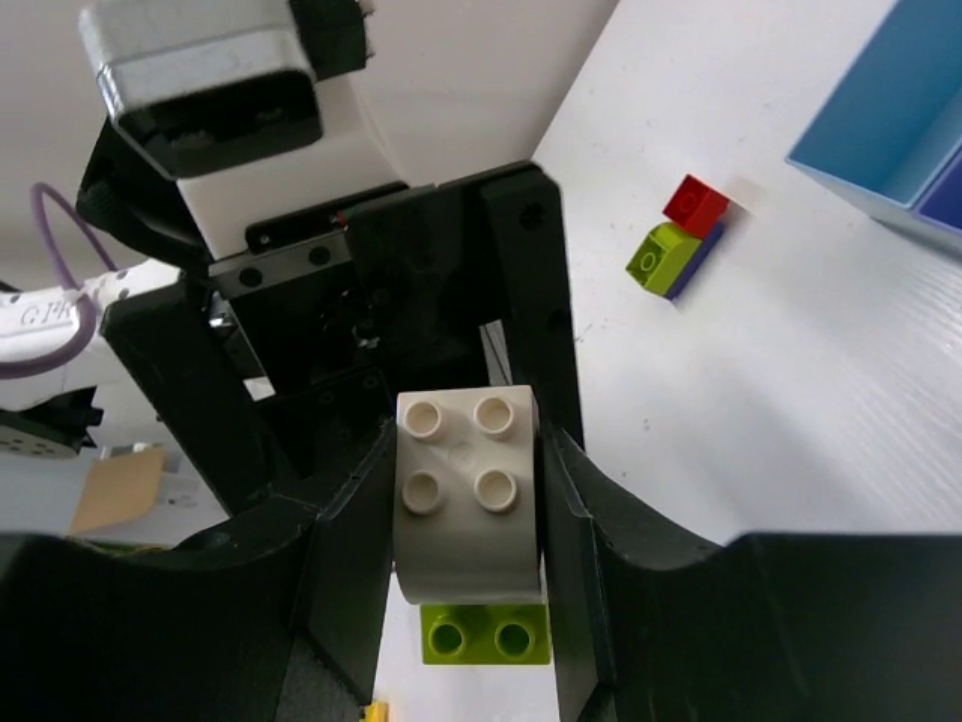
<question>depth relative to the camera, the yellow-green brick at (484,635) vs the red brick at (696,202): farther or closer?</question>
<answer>closer</answer>
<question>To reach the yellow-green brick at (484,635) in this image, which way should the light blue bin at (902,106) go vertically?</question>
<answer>down</answer>
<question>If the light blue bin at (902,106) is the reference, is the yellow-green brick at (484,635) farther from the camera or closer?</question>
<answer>closer</answer>
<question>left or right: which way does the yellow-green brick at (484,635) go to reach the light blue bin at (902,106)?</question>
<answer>right</answer>
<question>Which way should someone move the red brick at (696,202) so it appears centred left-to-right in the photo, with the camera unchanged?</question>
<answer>left</answer>
